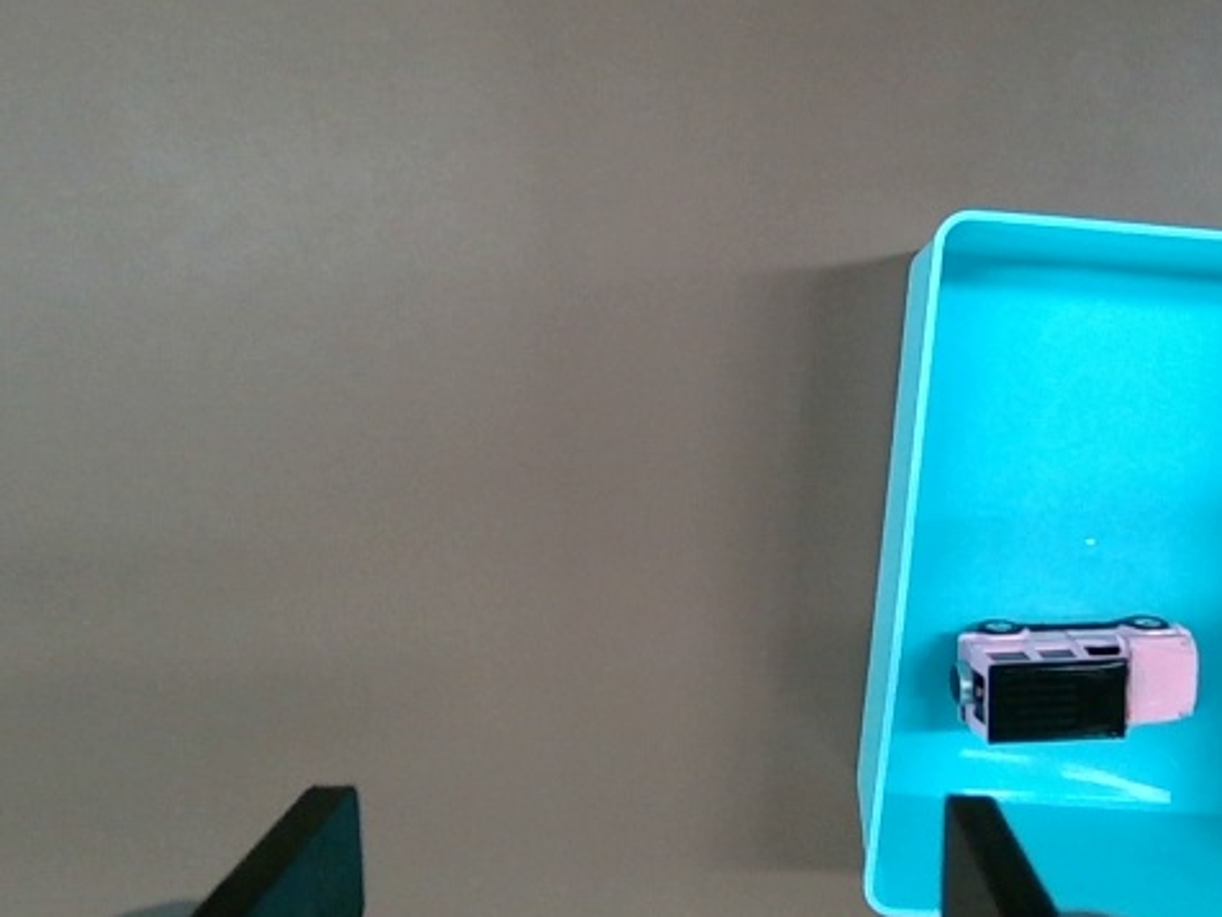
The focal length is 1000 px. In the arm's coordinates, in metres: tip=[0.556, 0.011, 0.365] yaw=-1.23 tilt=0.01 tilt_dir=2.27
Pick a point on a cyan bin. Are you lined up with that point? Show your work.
Cyan bin: at (1130, 425)
Where the gripper would land: (704, 482)
Gap right in the picture ≈ 0.228 m
Gap up in the picture ≈ 0.029 m
Picture right, in the arm's axes = (cos(yaw), sin(yaw)) = (cos(-1.23), sin(-1.23)) = (0.334, -0.942)
Picture up, in the arm's axes = (-sin(yaw), cos(yaw)) = (0.942, 0.334)
Move = gap right × picture right + gap up × picture up = 0.228 × (0.334, -0.942) + 0.029 × (0.942, 0.334) = (0.103, -0.205) m
New position = tip + move = (0.556, 0.011) + (0.103, -0.205) = (0.659, -0.194) m
Length of the move = √(0.103² + (-0.205)²) = 0.229 m
Lined up (within 0.02 m)? 0.229 ≥ 0.02, so no
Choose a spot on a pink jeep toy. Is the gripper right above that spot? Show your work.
Pink jeep toy: at (1076, 681)
Where the gripper would land: (704, 482)
Gap right in the picture ≈ 0.184 m
Gap up in the picture ≈ -0.094 m
Picture right, in the arm's axes = (cos(yaw), sin(yaw)) = (cos(-1.23), sin(-1.23)) = (0.334, -0.942)
Picture up, in the arm's axes = (-sin(yaw), cos(yaw)) = (0.942, 0.334)
Move = gap right × picture right + gap up × picture up = 0.184 × (0.334, -0.942) + (-0.094) × (0.942, 0.334) = (-0.027, -0.205) m
New position = tip + move = (0.556, 0.011) + (-0.027, -0.205) = (0.529, -0.194) m
Length of the move = √((-0.027)² + (-0.205)²) = 0.207 m
Lined up (within 0.02 m)? 0.207 ≥ 0.02, so no
